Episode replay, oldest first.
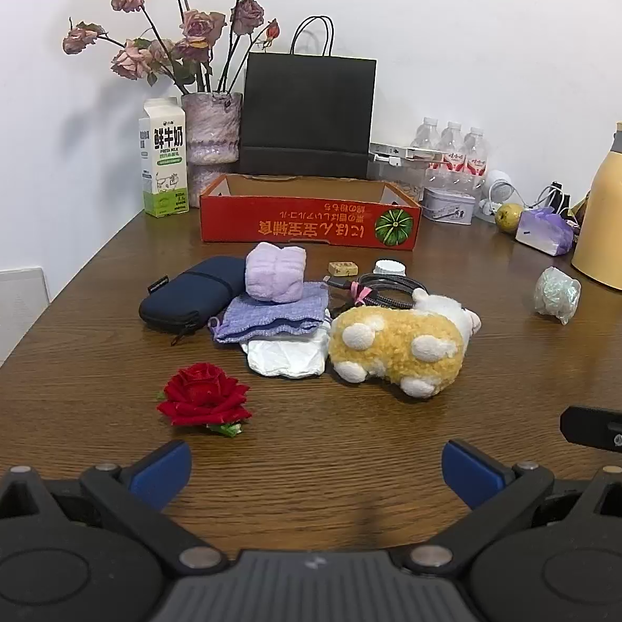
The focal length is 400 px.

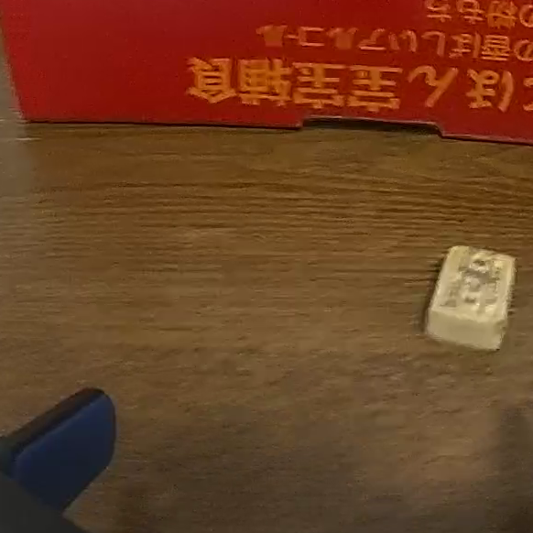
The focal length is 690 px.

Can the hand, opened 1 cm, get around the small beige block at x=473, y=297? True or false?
false
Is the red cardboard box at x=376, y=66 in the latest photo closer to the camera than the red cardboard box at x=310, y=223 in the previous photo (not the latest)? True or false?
true
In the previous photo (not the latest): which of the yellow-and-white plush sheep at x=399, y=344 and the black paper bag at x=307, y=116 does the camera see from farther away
the black paper bag
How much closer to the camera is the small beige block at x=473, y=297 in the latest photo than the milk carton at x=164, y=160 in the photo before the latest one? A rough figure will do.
43 cm
